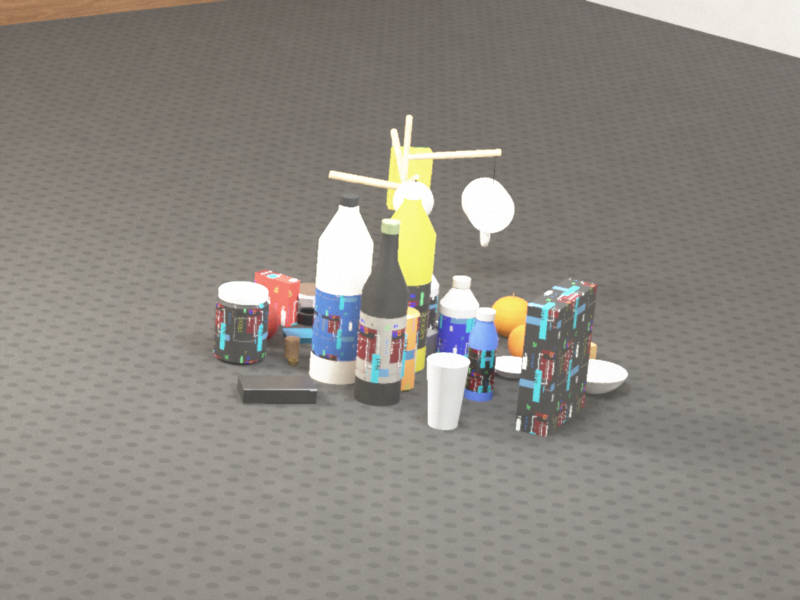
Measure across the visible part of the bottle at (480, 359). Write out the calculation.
True size ≈ 15.4 cm
Edge pixels: (477, 400), (486, 308)
Size in pixels = √((486 − 477)² + (400 − 308)²) = 92 px
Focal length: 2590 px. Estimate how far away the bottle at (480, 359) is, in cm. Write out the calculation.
Depth = focal length × true size ÷ size in pixels = 2590 × 15.4 ÷ 92 = 433.5 cm
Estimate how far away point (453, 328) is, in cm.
436.7
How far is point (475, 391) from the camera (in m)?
4.24
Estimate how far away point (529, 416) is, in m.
4.11
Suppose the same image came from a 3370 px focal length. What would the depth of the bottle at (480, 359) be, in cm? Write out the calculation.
Depth = focal length × true size ÷ size in pixels = 3370 × 15.4 ÷ 92 = 564.1 cm
